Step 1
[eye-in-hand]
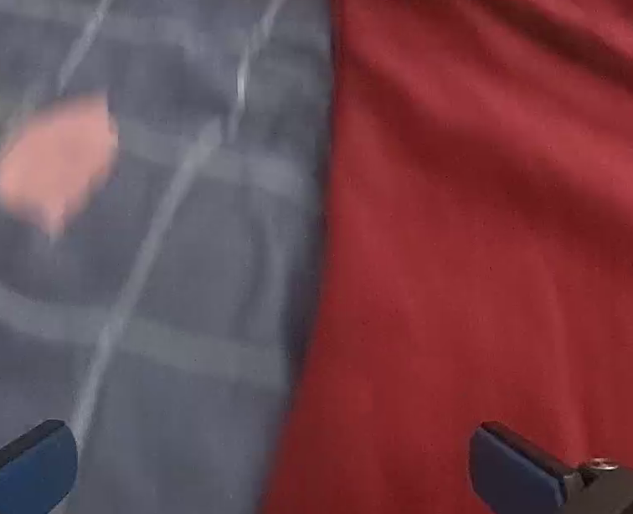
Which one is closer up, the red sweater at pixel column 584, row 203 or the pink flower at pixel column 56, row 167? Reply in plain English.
The pink flower is closer to the camera.
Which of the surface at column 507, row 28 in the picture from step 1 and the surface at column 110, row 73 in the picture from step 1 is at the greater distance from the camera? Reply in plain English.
I think the surface at column 507, row 28 in the picture from step 1.
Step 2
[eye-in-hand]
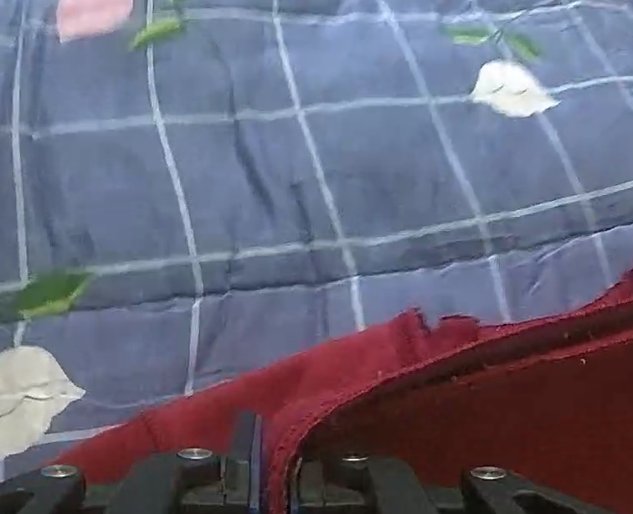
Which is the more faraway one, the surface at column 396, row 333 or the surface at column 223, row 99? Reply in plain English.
Looks like the surface at column 223, row 99.
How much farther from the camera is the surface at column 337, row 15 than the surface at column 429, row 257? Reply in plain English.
Roughly 2.5 inches farther from the camera.
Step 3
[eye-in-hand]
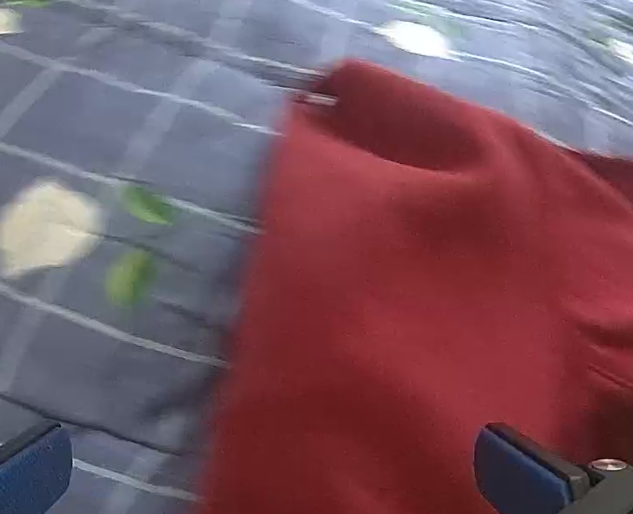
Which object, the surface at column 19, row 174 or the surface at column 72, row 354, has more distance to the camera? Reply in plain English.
I think the surface at column 19, row 174.
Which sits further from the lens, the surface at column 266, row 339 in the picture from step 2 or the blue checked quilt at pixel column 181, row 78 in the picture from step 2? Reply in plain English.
Probably the blue checked quilt at pixel column 181, row 78 in the picture from step 2.
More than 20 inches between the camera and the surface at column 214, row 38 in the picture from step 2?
no
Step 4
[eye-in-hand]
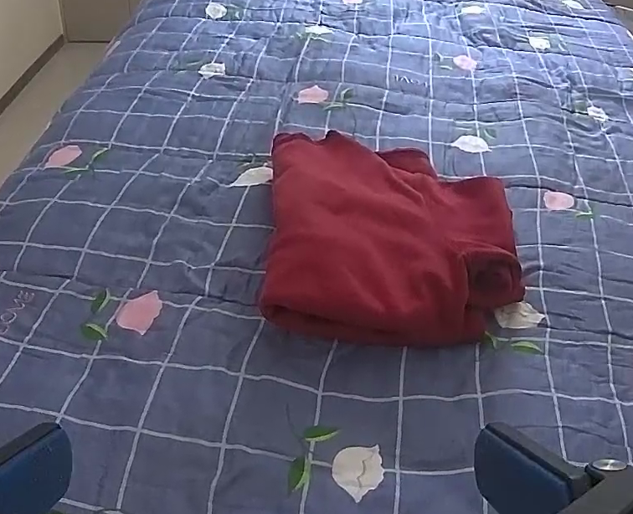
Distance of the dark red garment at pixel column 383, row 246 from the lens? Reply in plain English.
About 22.6 inches from the camera.
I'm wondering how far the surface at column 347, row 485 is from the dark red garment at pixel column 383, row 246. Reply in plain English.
Estimated: 8.7 inches.
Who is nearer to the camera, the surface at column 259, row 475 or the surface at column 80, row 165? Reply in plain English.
Closer: the surface at column 259, row 475
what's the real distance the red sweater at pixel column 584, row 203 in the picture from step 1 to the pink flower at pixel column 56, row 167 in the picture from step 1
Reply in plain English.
That's roughly 8.0 inches.
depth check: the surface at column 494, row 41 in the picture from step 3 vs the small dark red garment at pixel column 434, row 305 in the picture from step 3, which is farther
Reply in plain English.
The surface at column 494, row 41 in the picture from step 3 is more distant.
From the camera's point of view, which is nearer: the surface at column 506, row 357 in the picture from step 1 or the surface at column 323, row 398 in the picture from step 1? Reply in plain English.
The surface at column 323, row 398 in the picture from step 1 is nearer the lens.
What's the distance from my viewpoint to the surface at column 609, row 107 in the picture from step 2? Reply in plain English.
I'd estimate 13.1 inches.
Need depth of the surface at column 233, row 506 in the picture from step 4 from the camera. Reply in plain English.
Depth: 16.8 inches.
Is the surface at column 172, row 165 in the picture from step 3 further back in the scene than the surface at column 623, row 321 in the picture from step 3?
yes
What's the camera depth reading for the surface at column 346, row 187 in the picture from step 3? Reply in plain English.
The surface at column 346, row 187 in the picture from step 3 sits about 10.1 inches away.
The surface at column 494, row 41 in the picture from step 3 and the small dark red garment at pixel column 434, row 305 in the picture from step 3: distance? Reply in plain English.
My estimate is 11.8 inches.
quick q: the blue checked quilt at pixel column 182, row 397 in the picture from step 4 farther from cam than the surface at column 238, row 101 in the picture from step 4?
no
